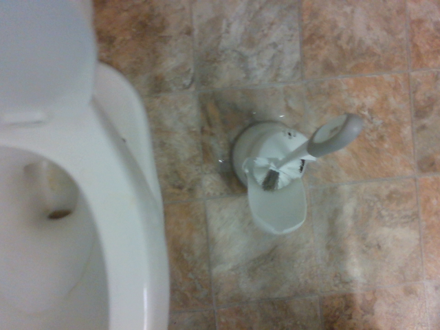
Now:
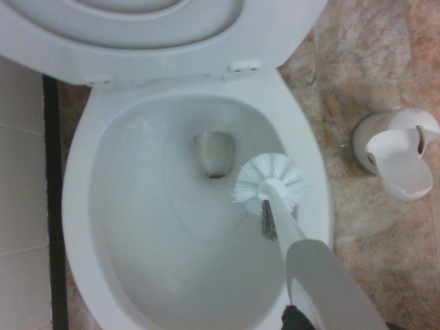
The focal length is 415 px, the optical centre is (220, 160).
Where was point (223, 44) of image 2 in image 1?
out of view
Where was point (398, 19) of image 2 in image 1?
[287, 12]
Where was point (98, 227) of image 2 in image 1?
out of view
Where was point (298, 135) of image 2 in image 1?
[115, 204]
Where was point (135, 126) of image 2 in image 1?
out of view
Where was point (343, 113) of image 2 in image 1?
[223, 122]
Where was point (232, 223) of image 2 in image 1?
[68, 278]
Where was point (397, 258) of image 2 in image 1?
[277, 284]
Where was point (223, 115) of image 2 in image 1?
hidden
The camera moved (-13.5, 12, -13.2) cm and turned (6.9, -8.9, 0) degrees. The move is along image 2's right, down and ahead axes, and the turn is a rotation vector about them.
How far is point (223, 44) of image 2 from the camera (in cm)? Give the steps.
Same point in image 1: out of view, so can't triangulate
Depth ≈ 44.2 cm
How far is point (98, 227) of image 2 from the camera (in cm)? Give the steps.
Same point in image 1: out of view, so can't triangulate
Depth ≈ 57.1 cm
